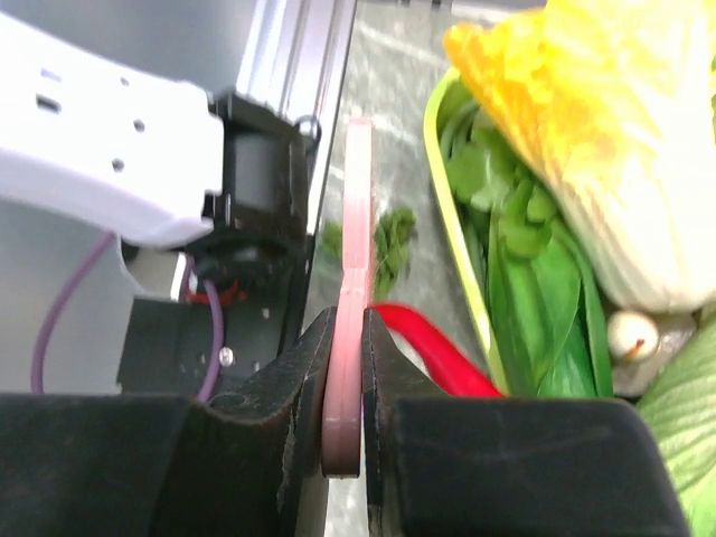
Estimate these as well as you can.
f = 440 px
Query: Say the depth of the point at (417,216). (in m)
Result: Approximately 0.360 m.
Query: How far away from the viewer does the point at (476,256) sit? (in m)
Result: Maybe 0.297 m.
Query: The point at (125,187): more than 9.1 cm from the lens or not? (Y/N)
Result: Y
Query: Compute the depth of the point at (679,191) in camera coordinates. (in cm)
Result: Roughly 21.6 cm from the viewpoint.
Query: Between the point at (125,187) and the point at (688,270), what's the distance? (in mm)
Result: It's about 264 mm.
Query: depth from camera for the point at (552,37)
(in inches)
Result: The camera is 8.0 in from the point at (552,37).
